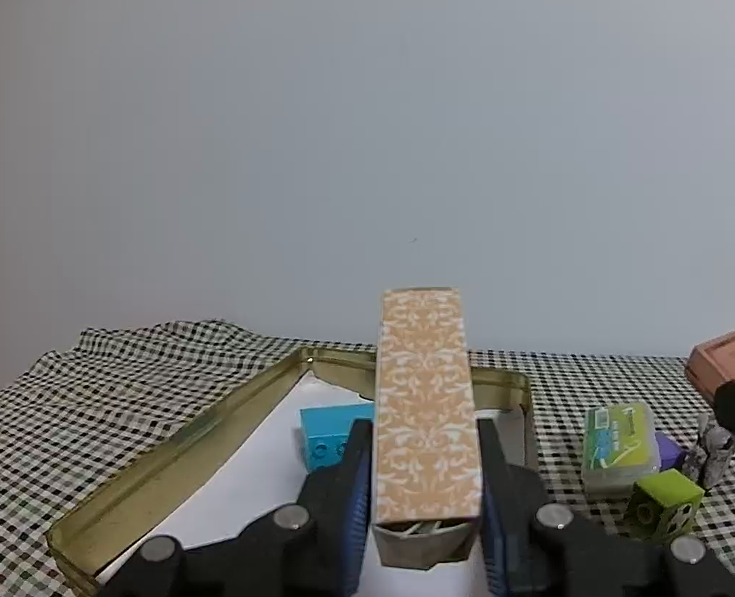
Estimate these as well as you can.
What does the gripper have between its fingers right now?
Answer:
A long orange and white patterned box
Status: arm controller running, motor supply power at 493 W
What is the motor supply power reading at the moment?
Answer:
493 W
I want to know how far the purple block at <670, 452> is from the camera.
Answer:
23.2 cm, roughly.
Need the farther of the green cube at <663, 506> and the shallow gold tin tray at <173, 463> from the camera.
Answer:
The shallow gold tin tray is further away.
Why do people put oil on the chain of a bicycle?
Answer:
Oil reduces friction and helps prevent rust, so the chain runs smoothly and lasts longer.
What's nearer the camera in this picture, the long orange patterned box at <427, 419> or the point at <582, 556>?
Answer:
The point at <582, 556> is closer.
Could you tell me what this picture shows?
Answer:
A black gripper is in front of a table with a checkered cloth, where a shallow gold tray with a white bottom sits near some small colorful objects, against a plain pale wall.
